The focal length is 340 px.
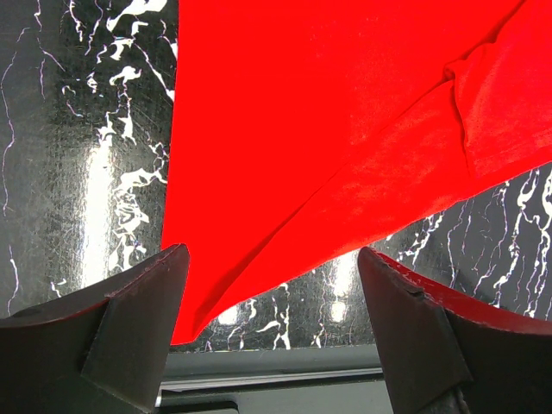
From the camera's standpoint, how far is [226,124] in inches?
10.79

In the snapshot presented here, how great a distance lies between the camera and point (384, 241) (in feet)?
1.123

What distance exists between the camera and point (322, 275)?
1.075 ft

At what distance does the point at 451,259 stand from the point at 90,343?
38.5 cm

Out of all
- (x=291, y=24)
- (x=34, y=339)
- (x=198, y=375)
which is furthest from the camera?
(x=198, y=375)

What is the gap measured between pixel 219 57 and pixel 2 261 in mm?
223

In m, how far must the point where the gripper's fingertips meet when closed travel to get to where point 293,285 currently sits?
0.179

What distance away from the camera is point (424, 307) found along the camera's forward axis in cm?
8.4

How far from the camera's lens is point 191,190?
274mm

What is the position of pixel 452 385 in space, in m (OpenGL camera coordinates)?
(0.037, -0.037, -0.071)

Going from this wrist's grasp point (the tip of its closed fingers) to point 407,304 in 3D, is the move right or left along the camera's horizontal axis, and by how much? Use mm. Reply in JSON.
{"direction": "right", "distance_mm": 39}

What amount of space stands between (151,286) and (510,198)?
42.0cm

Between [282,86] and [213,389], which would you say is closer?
[282,86]

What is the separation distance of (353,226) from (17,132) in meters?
0.278

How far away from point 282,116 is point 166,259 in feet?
0.649

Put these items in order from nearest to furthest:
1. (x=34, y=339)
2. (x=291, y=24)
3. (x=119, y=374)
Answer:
(x=34, y=339)
(x=119, y=374)
(x=291, y=24)

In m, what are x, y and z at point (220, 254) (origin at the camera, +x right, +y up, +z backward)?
(-0.049, -0.038, -0.290)

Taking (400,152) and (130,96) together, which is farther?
(400,152)

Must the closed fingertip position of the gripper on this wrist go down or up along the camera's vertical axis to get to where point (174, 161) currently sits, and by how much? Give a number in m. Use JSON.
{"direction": "up", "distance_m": 0.058}

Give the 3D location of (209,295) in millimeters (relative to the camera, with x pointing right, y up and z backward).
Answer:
(-58, -73, -287)

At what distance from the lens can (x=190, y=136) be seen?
267 mm

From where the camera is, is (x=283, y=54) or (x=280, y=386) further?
(x=280, y=386)

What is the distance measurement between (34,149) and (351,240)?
0.881 feet

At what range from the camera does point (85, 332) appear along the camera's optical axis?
0.069m

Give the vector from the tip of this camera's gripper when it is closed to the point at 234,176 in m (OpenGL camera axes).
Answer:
(-0.034, 0.048, -0.134)

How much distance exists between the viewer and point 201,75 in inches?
10.32

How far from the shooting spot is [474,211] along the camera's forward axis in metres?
0.373
